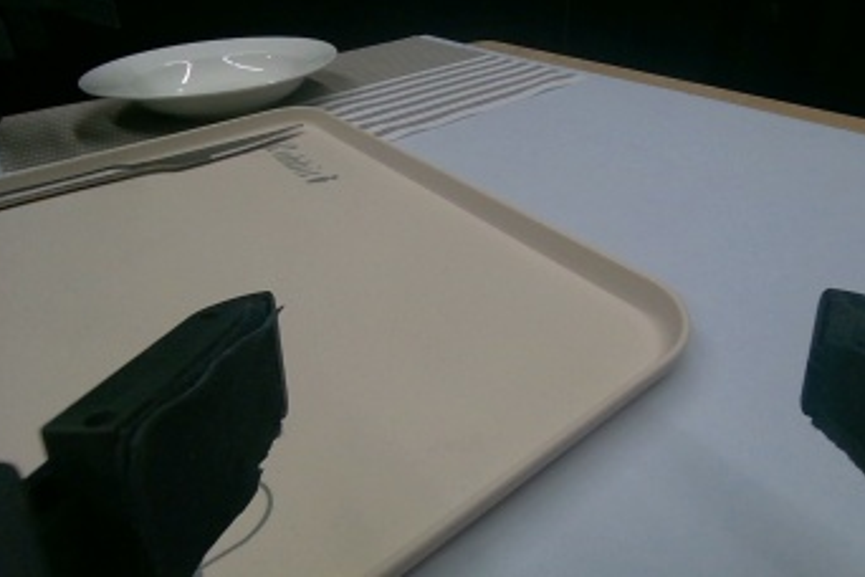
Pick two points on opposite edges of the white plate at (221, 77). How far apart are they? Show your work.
Physical span ≈ 19.9 cm
Edges: (82, 77), (304, 77)
Span in pixels = 304 - 82 = 222 px
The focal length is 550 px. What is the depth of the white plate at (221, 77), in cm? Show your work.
Depth = focal length · physical span / span in pixels = 550 · 19.9 / 222 = 49.3 cm
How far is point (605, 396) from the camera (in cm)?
19.3
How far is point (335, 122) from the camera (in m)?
0.419
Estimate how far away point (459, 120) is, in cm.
44.8
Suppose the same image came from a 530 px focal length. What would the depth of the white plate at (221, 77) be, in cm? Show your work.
Depth = focal length · physical span / span in pixels = 530 · 19.9 / 222 = 47.5 cm
